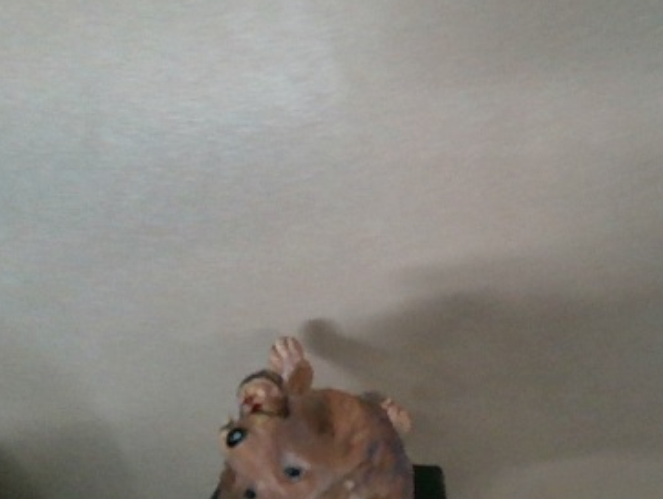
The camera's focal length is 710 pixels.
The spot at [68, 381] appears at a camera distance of 210 millimetres.
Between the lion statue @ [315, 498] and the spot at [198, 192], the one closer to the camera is the lion statue @ [315, 498].
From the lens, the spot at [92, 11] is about 179 millimetres away.
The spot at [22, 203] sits 198 millimetres from the camera.
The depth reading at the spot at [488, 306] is 178 millimetres.
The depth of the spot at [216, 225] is 188 millimetres.
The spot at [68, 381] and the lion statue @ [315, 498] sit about 124 millimetres from each other.
